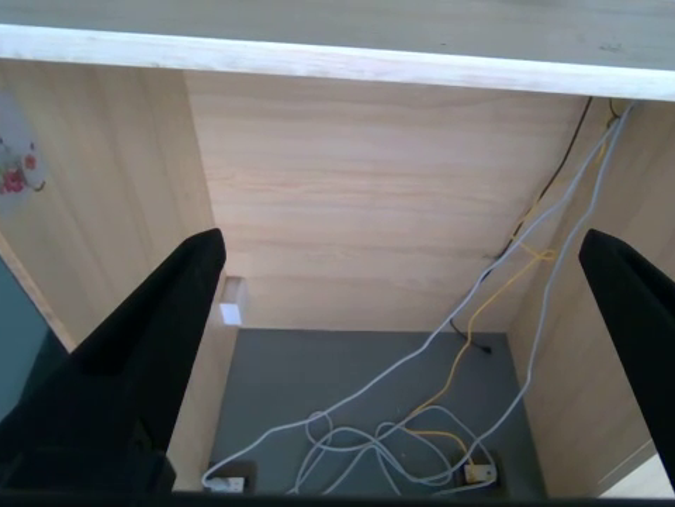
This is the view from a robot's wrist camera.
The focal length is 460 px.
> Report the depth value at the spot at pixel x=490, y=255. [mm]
1126 mm
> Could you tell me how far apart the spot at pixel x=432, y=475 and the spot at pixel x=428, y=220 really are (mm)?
592 mm
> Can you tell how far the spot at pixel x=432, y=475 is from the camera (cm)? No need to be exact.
109 cm
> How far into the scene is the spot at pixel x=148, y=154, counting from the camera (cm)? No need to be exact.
70 cm
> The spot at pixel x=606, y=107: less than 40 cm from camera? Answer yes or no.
no
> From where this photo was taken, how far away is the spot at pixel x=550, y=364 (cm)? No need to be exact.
107 cm
